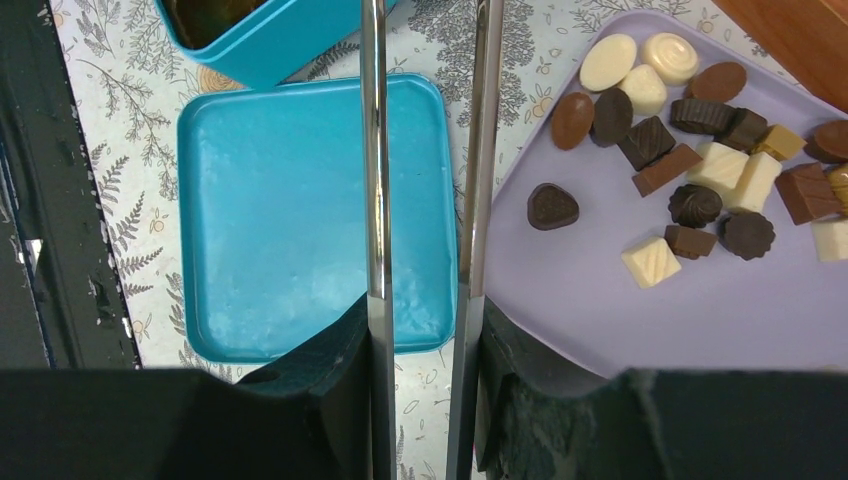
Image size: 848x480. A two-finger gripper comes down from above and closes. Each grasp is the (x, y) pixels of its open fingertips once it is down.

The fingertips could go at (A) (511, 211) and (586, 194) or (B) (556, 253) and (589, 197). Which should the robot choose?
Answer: A

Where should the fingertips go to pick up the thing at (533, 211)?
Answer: [[527, 173], [573, 242]]

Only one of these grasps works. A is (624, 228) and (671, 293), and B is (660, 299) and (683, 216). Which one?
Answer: A

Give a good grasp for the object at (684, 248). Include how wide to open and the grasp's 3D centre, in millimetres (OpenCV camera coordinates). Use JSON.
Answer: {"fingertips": [[645, 220], [684, 282]], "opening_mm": 46, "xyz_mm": [151, 4, 275]}

